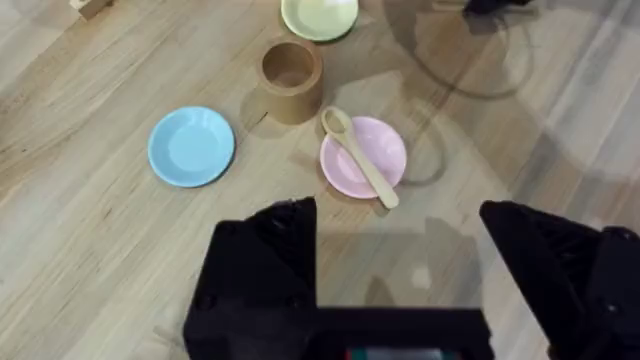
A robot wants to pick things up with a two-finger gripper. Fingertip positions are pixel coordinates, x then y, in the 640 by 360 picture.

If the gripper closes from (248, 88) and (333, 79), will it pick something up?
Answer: Yes

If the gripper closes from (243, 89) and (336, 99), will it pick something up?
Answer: Yes

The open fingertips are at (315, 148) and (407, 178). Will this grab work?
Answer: Yes

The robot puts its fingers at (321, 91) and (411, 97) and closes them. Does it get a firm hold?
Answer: No

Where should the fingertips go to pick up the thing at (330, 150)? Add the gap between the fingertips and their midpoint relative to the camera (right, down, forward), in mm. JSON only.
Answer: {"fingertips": [[316, 145], [407, 177]], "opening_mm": 90, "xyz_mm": [41, -20, 340]}

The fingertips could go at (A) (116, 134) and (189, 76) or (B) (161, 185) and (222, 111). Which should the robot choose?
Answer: B

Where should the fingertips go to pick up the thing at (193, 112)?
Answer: [[155, 179], [230, 118]]

